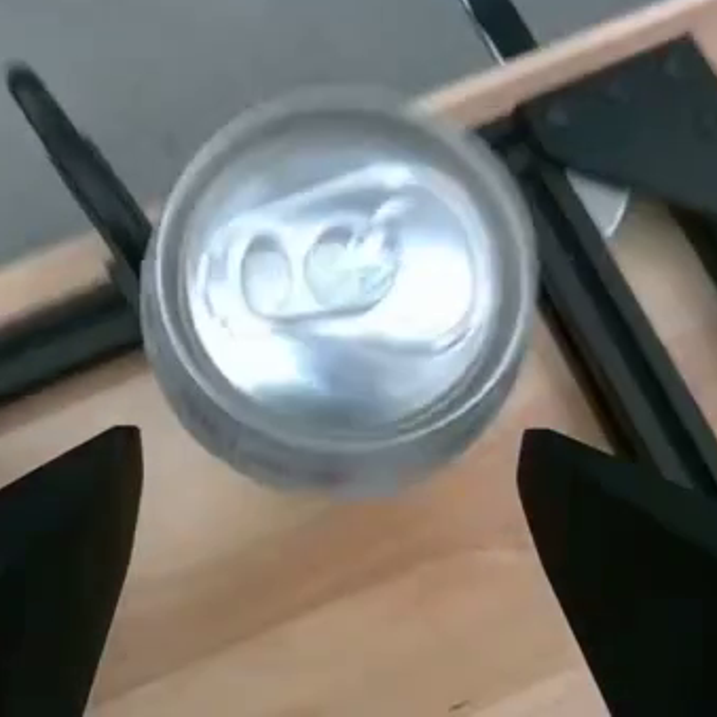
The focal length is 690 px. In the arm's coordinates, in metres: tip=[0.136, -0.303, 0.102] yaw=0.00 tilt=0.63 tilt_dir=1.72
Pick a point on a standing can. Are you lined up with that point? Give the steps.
Standing can: pixel (339, 284)
Going straight down, the gripper lands at: (336, 457)
Gap right in the image ~ 0.001 m
Gap up in the image ~ 0.028 m
Image right, in the arm's axes = (cos(yaw), sin(yaw)) = (cos(0.00), sin(0.00)) = (1.000, 0.000)
Image up, in the arm's axes = (-sin(yaw), cos(yaw)) = (0.000, 1.000)
Move = gap right * image right + gap up * image up = 0.001 * (1.000, 0.000) + 0.028 * (0.000, 1.000) = (0.001, 0.028) m
Target = tip + move = (0.136, -0.303) + (0.001, 0.028) = (0.137, -0.275) m
Distance to move = sqrt(0.001**2 + 0.028**2) = 0.028 m
Lined up (within 0.02 m)? 0.028 >= 0.02, so no
